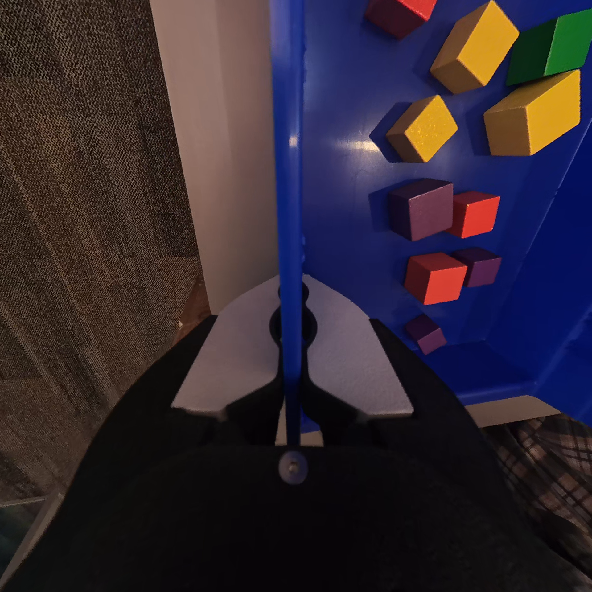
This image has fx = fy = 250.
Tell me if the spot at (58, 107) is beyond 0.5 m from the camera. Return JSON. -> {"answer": true}
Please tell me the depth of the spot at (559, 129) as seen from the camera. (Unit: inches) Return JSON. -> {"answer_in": 4.8}
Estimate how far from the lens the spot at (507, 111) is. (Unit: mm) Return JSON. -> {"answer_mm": 123}
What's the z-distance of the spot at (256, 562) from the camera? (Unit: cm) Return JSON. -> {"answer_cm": 3.8}
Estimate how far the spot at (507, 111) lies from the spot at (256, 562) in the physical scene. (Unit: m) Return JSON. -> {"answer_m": 0.193}
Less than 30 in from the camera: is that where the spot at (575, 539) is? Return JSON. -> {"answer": true}
